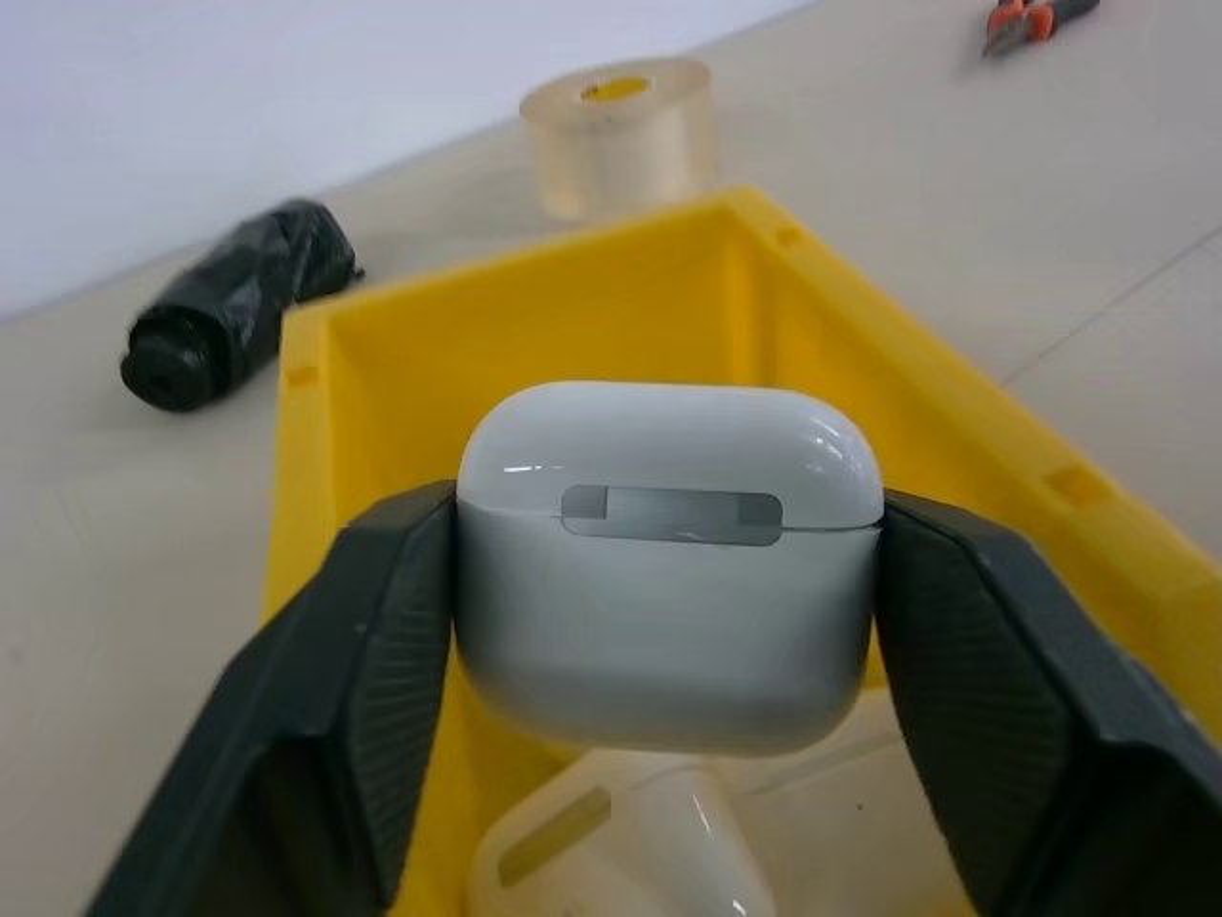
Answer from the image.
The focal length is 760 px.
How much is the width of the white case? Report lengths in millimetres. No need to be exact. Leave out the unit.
49
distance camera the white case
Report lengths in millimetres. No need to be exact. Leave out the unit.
86
